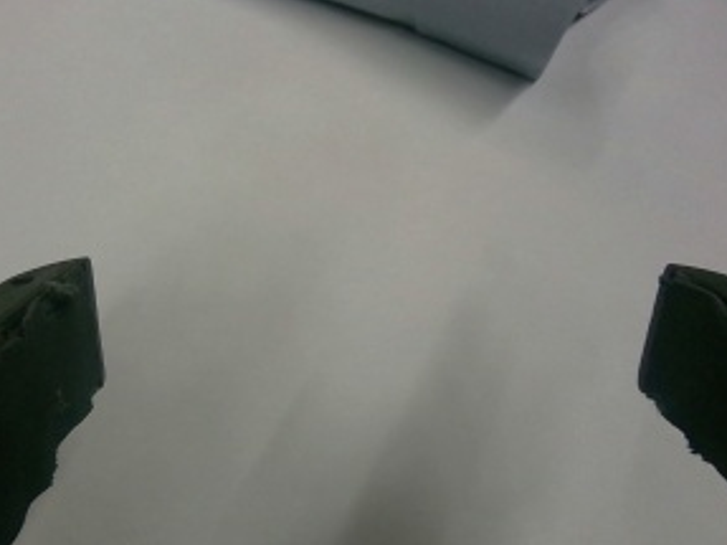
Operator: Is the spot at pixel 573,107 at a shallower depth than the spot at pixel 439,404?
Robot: no
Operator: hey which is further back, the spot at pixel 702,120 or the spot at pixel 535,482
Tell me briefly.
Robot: Farther: the spot at pixel 702,120
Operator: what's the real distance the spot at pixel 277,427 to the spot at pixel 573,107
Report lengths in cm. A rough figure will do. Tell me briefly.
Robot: Roughly 16 cm in a straight line.
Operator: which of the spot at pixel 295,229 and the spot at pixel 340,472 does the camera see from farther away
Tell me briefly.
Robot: The spot at pixel 295,229 is the more distant one.
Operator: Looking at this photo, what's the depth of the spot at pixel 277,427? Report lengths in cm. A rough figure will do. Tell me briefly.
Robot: The spot at pixel 277,427 sits about 15 cm away.
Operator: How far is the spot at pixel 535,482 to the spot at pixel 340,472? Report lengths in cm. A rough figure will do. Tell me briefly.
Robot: Just about 5 cm.
